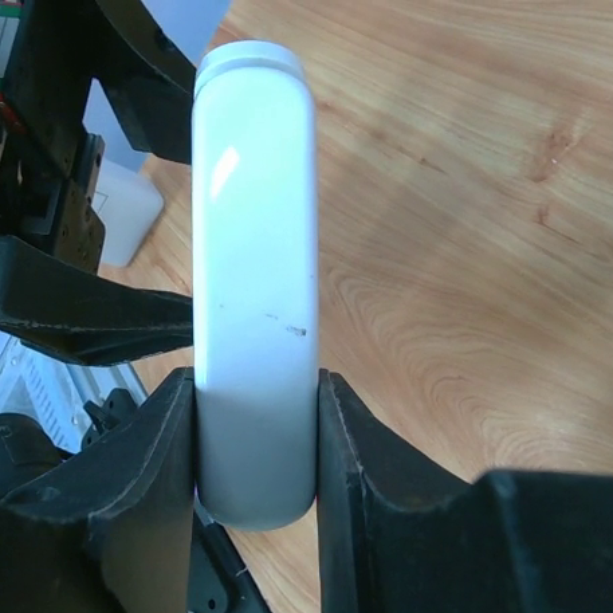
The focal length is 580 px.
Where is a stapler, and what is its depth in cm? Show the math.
Pixel: (255, 256)
Opposite edges: (255, 40), (255, 530)
Span in the image = 530 - 40 = 490 px
Actual span ~ 11.2 cm
Distance = focal length * actual span / span in the image = 580 * 11.2 / 490 = 13.3 cm
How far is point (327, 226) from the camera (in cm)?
35.9
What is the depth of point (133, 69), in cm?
19.4
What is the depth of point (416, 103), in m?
0.331
